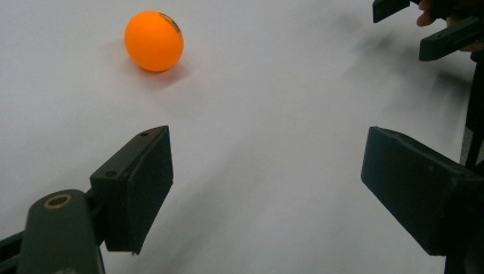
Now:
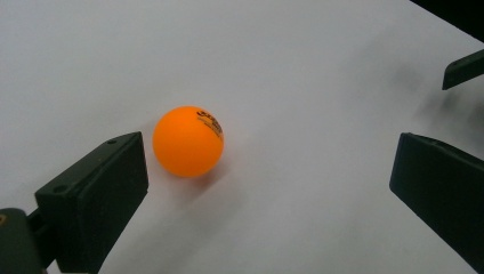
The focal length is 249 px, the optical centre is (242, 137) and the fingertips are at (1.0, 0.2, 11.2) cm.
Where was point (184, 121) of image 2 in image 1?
[150, 19]
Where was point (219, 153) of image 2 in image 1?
[180, 50]
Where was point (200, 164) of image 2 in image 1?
[165, 60]
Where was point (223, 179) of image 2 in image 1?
[185, 79]
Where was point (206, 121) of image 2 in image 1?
[167, 19]
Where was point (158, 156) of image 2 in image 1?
[130, 53]
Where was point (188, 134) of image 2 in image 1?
[154, 32]
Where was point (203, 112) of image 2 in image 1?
[166, 16]
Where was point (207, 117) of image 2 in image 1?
[167, 17]
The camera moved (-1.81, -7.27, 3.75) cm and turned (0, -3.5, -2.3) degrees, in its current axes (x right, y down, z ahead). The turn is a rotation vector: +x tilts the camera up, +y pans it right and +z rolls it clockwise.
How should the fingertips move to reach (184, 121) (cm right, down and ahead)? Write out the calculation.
Same point in image 1: (150, 19)
Lens distortion: small
Without the rotation = (150, 19) rotated by (0, 3.5, 2.3) degrees = (172, 18)
Shift in y = 18 − 121 = -103 px
Pixels from centre = 18 − 137 = -119 px
Depth = (focal length × move down − pixels from centre × move ahead) / shift = (249 × (-7.27) − (-119) × 3.75) / (-103) = (-1810.23 − (-446.25)) / (-103) = -1363.98 / (-103) = 13.2 cm
Right of the camera = (x − centre x) × depth / focal length = (184 − 242) × 13.2 / 249 = -3.1 cm
Down from the camera = (y − centre y) × depth / focal length = (121 − 137) × 13.2 / 249 = -0.8 cm
Offset = (right, down, depth) − fingertips = (-3.1, -0.8, 13.2) − (1.0, 0.2, 11.2) = (-4.1, -1.0, 2.0) cm
Is that point where the fingertips would close? no
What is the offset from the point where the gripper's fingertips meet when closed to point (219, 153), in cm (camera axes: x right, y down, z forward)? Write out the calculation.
Same point in image 1: (180, 50)
Lens distortion: small
Without the rotation = (180, 50) rotated by (0, 3.5, 2.3) degrees = (199, 49)
Shift in y = 49 − 153 = -104 px
Pixels from centre = 49 − 137 = -88 px
Depth = (focal length × move down − pixels from centre × move ahead) / shift = (249 × (-7.27) − (-88) × 3.75) / (-104) = (-1810.23 − (-330)) / (-104) = -1480.23 / (-104) = 14.2 cm
Right of the camera = (x − centre x) × depth / focal length = (219 − 242) × 14.2 / 249 = -1.3 cm
Down from the camera = (y − centre y) × depth / focal length = (153 − 137) × 14.2 / 249 = 0.9 cm
Offset = (right, down, depth) − fingertips = (-1.3, 0.9, 14.2) − (1.0, 0.2, 11.2) = (-2.3, 0.7, 3.0) cm
Is that point where the fingertips would close? no
